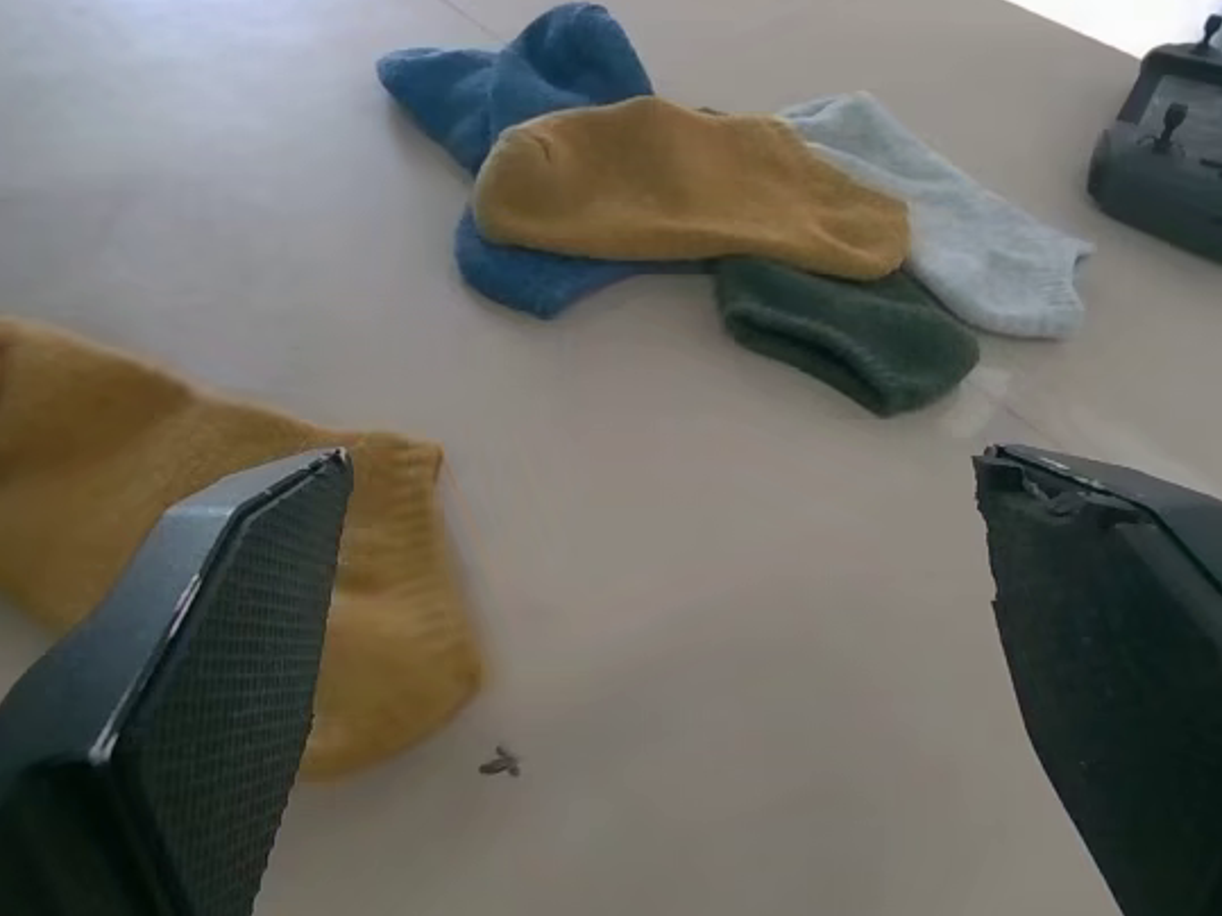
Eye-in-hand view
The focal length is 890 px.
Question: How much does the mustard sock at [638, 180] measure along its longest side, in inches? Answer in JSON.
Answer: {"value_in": 6.5}

